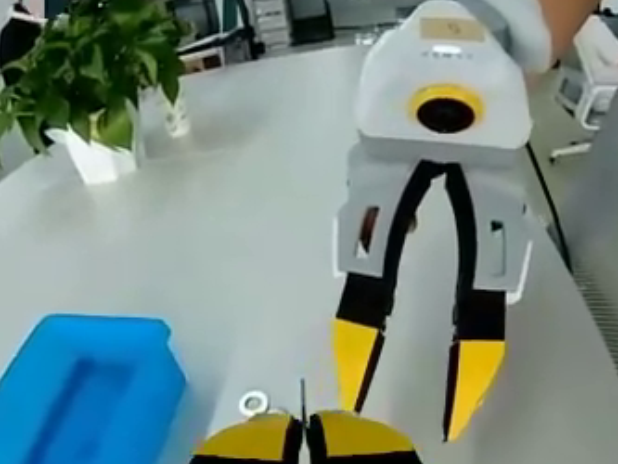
depth of the point at column 36, row 407 ... 0.214 metres
sensor-to-point at column 513, row 69 distance ... 0.121 metres
the point at column 615, row 167 to the point at column 579, row 51 straight line ... 1.772 metres
the point at column 15, row 401 to the point at column 36, row 407 straight line ... 0.019 metres
the point at column 594, row 245 range from camera ... 0.271 metres
line length the point at column 498, row 314 to the point at column 513, row 69 ... 0.100 metres
distance camera to the point at column 498, row 314 ... 0.153 metres
more remote of the point at column 579, row 51 and the point at column 15, row 401 ... The point at column 579, row 51
